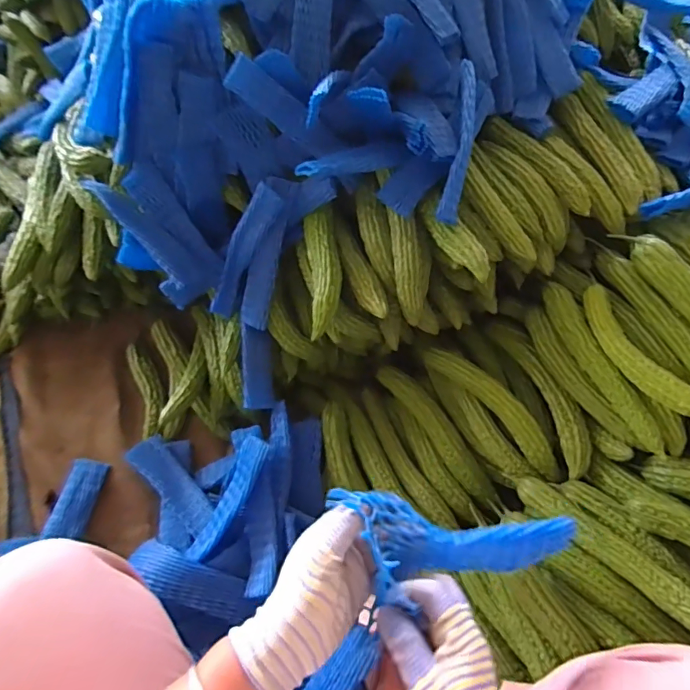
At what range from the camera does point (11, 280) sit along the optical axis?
0.857 metres

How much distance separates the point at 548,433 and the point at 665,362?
19.6 centimetres

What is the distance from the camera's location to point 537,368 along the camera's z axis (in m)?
0.710

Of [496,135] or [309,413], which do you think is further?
[309,413]

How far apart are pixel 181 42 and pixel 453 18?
0.392 metres

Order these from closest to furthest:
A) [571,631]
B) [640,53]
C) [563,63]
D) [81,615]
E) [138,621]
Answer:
[81,615]
[138,621]
[571,631]
[563,63]
[640,53]

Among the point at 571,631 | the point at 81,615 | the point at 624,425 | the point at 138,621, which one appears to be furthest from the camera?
the point at 624,425

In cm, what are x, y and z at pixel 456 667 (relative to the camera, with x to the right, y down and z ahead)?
(7.8, 22.3, 33.9)

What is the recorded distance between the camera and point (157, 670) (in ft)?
1.342

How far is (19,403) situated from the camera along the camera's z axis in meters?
0.905

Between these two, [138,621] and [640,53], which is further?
[640,53]

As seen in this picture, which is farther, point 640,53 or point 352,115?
point 640,53

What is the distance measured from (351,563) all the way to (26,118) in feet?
4.341

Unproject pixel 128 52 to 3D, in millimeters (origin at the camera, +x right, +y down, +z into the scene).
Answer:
(-292, -396, 604)

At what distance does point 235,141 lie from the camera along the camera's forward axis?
0.681 metres

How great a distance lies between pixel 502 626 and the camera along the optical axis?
618mm

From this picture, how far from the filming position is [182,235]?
0.742 meters

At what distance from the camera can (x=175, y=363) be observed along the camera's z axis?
0.862 m

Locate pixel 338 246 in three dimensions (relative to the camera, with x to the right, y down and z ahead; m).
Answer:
(-0.010, -0.154, 0.701)

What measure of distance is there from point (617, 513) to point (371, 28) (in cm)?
76.3

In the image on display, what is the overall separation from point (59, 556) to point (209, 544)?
333mm

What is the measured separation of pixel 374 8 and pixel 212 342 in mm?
593

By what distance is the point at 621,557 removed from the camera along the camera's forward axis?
56.1 centimetres
